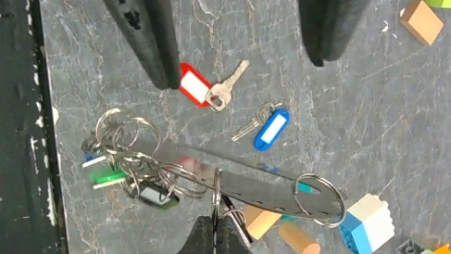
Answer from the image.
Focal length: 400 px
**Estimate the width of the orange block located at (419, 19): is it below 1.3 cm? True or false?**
False

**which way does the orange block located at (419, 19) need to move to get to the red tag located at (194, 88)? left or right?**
left

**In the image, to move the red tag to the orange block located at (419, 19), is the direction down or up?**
up

